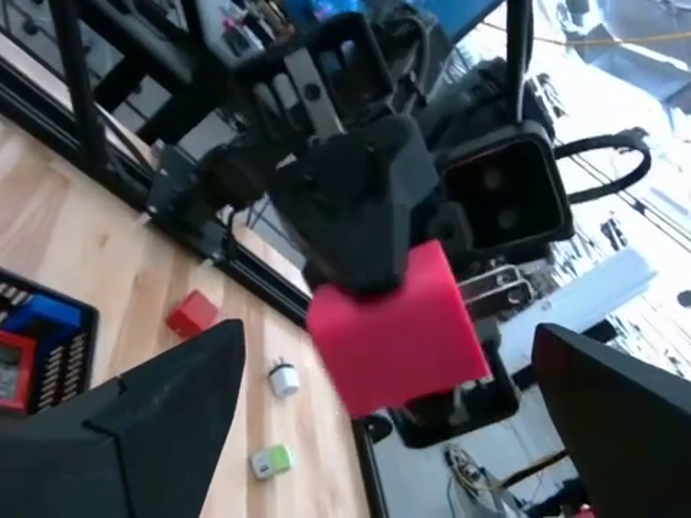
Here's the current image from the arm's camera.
How far back from the lens is the surface at (78, 325)? (Unit: cm) Number only. 35.4
Distance of the surface at (301, 133) from the lens? (Unit: cm) Number only. 17.6
Would the surface at (603, 415) be farther from the viewpoint than the small red block at pixel (193, 312)? Reply YES or NO. NO.
What is the distance between the camera and the surface at (281, 183)? (Unit: cm) Number only. 16.4
